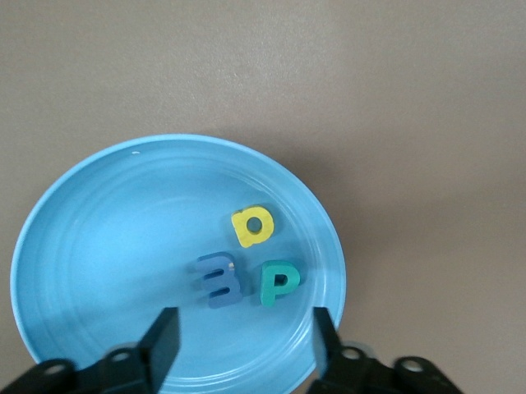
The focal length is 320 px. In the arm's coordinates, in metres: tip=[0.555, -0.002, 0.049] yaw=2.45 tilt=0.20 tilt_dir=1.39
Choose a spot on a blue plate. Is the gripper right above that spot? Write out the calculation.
Blue plate: at (75, 222)
Where the gripper would land: (242, 275)
Gap right in the image ≈ -0.099 m
Gap up in the image ≈ 0.043 m
Image right, in the arm's axes = (cos(yaw), sin(yaw)) = (cos(2.45), sin(2.45)) = (-0.770, 0.638)
Image up, in the arm's axes = (-sin(yaw), cos(yaw)) = (-0.638, -0.770)
Move = gap right · image right + gap up · image up = -0.099 · (-0.770, 0.638) + 0.043 · (-0.638, -0.770) = (0.049, -0.096) m
Target = tip + move = (0.555, -0.002) + (0.049, -0.096) = (0.604, -0.098) m
Length of the move = √(0.049² + (-0.096)²) = 0.108 m
Lined up (within 0.02 m)? 0.108 ≥ 0.02, so no
